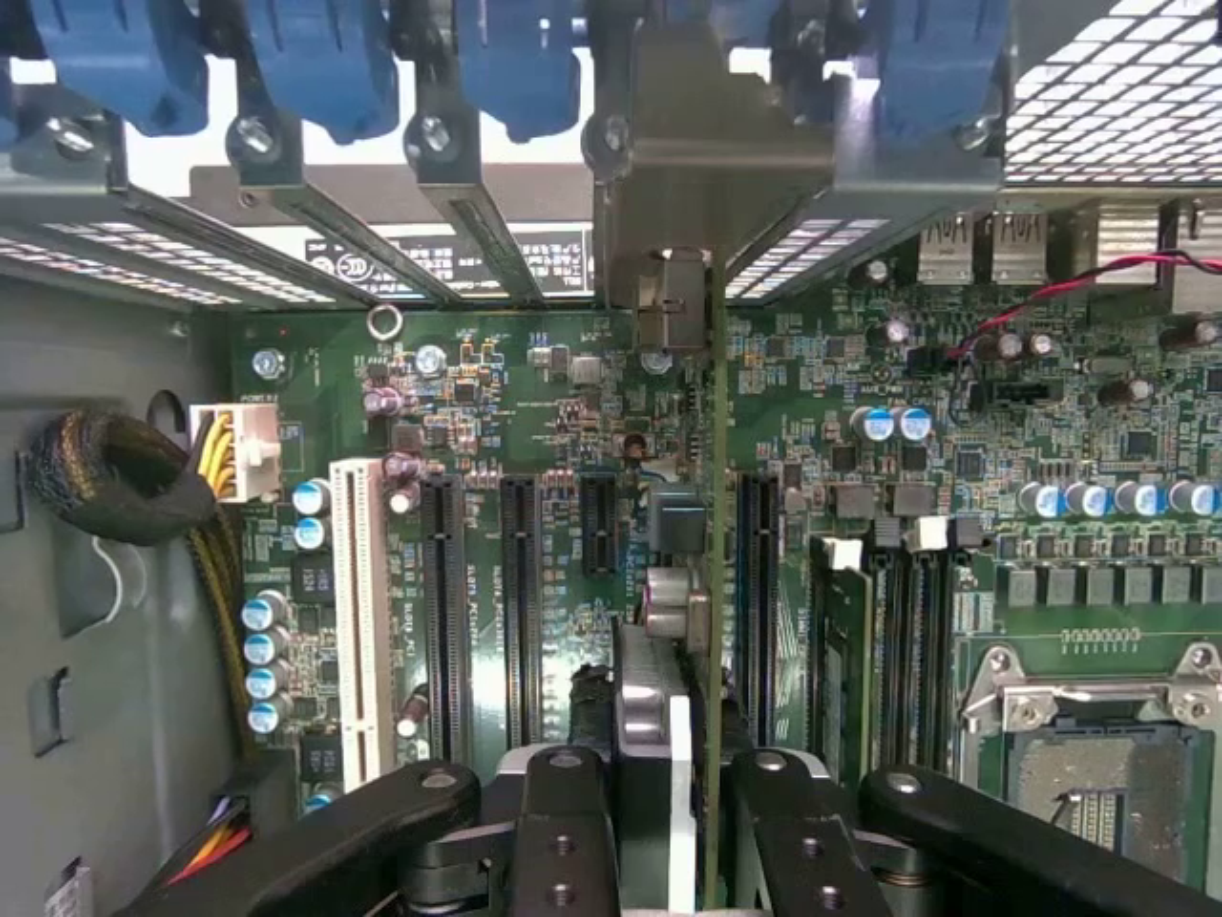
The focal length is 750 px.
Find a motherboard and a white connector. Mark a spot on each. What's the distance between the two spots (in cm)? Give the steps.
Motherboard: pixel (974, 583), depth ~ 20.1 cm
White connector: pixel (358, 516), depth ~ 18.3 cm
Offset in the image plane ~ 16.1 cm
Depth offset = 20.1 - 18.3 = 1.8 cm
Total distance = sqrt(offset in the image plane**2 + depth offset**2) = sqrt(16.1**2 + 1.8**2) = 16.2 cm
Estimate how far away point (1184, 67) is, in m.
0.101
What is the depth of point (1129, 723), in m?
0.204
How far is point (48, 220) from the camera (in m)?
0.096
